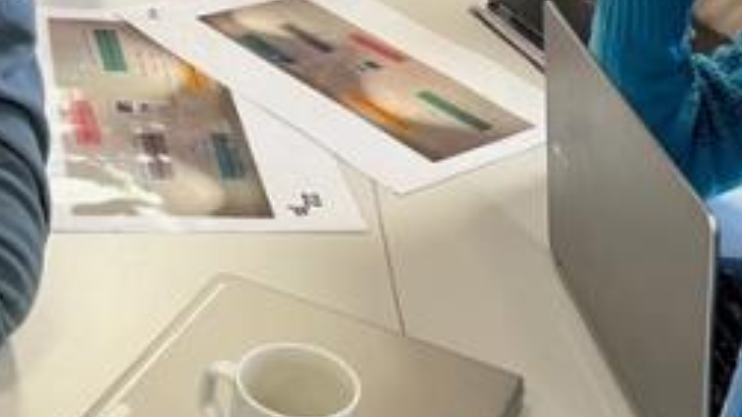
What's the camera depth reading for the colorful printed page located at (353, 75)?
1.61 m

